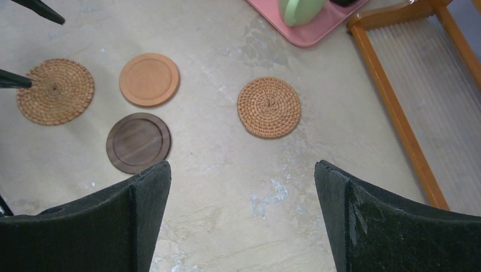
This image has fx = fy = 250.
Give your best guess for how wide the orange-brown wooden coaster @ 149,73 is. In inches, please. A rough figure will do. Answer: approximately 4 in
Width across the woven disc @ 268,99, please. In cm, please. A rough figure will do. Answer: approximately 10 cm
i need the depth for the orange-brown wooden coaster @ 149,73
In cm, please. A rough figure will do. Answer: approximately 38 cm
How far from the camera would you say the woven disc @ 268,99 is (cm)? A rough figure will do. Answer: approximately 38 cm
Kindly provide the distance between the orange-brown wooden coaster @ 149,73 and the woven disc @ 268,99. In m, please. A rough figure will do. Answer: approximately 0.19 m
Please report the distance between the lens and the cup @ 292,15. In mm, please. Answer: approximately 355 mm
